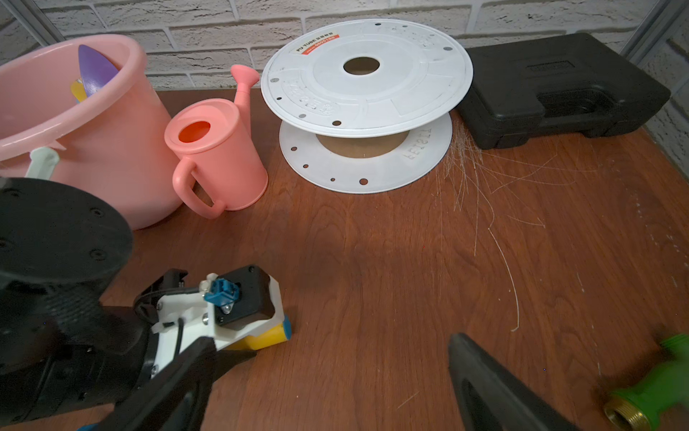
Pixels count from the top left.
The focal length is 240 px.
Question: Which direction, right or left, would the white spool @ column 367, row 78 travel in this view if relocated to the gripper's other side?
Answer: left

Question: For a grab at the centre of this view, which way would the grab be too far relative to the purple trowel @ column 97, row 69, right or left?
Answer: right

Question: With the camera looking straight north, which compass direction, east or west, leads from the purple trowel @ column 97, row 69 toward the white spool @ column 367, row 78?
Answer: east

